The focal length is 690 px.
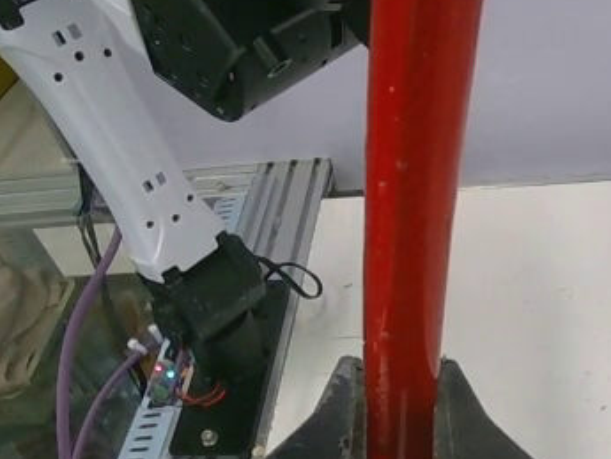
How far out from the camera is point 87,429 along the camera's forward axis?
601 mm

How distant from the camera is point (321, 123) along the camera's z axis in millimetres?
826

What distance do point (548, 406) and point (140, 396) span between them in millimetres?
363

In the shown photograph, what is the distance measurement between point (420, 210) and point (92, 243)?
33.79 inches

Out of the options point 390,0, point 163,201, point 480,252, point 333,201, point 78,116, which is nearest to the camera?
point 390,0

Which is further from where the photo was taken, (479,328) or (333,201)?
(333,201)

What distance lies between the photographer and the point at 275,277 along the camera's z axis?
2.308 ft

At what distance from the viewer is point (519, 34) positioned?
706 mm

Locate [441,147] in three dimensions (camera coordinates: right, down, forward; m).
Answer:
(0.017, -0.010, 0.083)

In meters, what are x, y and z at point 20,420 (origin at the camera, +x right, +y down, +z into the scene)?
(-0.372, 0.254, 0.952)

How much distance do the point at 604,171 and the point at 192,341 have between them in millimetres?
528

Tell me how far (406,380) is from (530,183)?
0.708m

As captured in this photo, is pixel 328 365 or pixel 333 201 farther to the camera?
pixel 333 201

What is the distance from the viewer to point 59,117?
1.523 ft

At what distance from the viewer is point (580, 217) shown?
675 mm

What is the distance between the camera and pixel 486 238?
0.683 meters

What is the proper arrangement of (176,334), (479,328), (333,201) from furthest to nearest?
(333,201) > (479,328) > (176,334)

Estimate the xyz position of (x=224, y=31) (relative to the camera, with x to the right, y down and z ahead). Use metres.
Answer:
(-0.024, -0.062, 0.228)

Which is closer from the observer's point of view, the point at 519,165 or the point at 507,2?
the point at 507,2

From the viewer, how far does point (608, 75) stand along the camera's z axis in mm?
714

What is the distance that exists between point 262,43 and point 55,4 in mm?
255

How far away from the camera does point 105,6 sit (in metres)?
0.299

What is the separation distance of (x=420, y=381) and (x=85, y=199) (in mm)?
824
